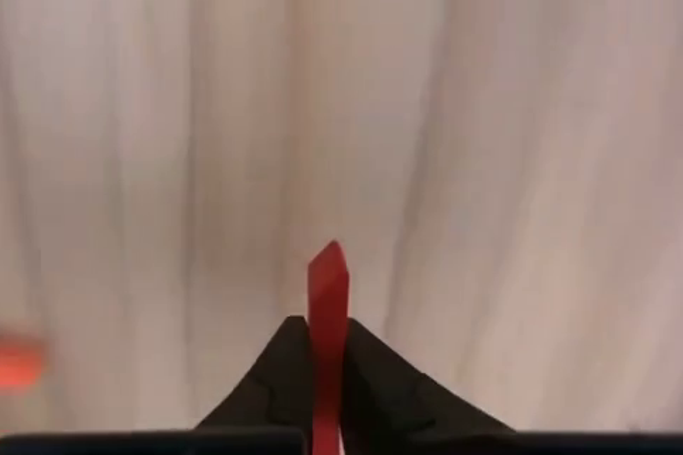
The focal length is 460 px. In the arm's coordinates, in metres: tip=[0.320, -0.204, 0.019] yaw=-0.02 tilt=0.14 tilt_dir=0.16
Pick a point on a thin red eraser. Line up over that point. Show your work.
Thin red eraser: pixel (324, 351)
Where the gripper would land: (314, 298)
Offset right in the picture ≈ -0.006 m (measured parallel to the ground, though from here the point appears right of the landing spot)
Offset up in the picture ≈ 0.006 m (measured parallel to the ground, though from here the point appears below the landing spot)
Picture right, in the arm's axes = (cos(yaw), sin(yaw)) = (cos(-0.02), sin(-0.02)) = (1.000, -0.020)
Picture up, in the arm's axes = (-sin(yaw), cos(yaw)) = (0.020, 1.000)
Move = offset right * picture right + offset up * picture up = -0.006 * (1.000, -0.020) + 0.006 * (0.020, 1.000) = (-0.006, 0.006) m
Target = tip + move = (0.320, -0.204) + (-0.006, 0.006) = (0.314, -0.198) m
Length of the move = sqrt((-0.006)^2 + 0.006^2) = 0.008 m
Already lined up (within 0.02 m)? 0.008 < 0.02, so yes
